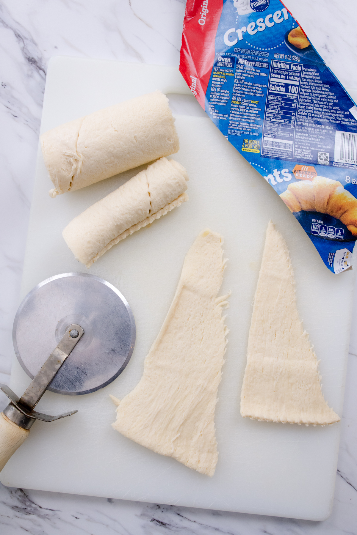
- Camera distance of the nutrition facts panel? Measure in cm. Answer in JSON.
- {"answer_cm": 37.0}
- How far off is the raw dough triangle @ (182, 366) from whoever took this picture? Measure in cm. Answer in JSON.
- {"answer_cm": 36.7}
- How far from the camera would you say the pizza cutter metal shaft is? Measure in cm. Answer in JSON.
- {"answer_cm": 33.4}
- I need to know if the point at (172, 458) is closer than 20 cm to the camera. Answer in JSON.
- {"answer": false}
- What distance separates the point at (211, 116) from the camera? Measure in cm. Answer in JSON.
- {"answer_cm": 37.2}
- What distance separates the nutrition facts panel @ (281, 109) from the pizza cutter metal shaft @ (51, 367)? Measure in cm. Answer in JSON.
- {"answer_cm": 27.8}
